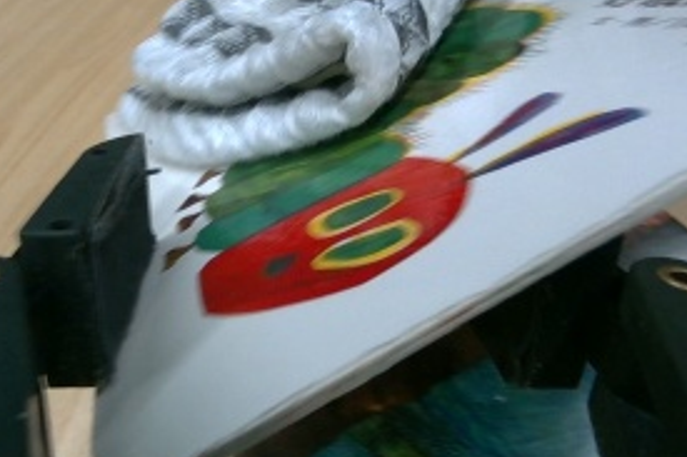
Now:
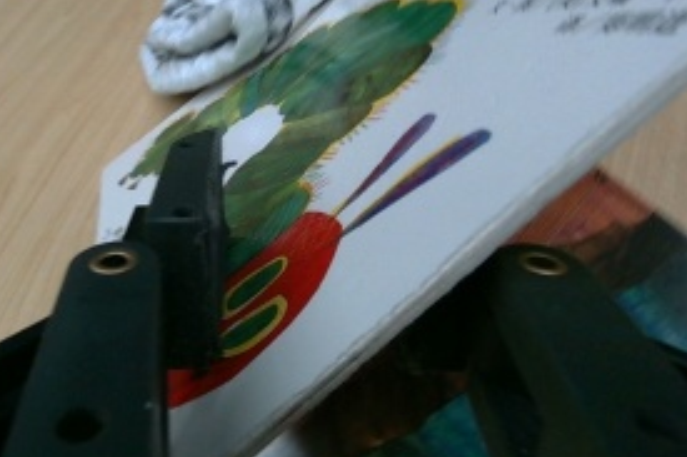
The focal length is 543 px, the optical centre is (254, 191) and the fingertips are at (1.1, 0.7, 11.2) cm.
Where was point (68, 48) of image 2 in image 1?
[77, 11]
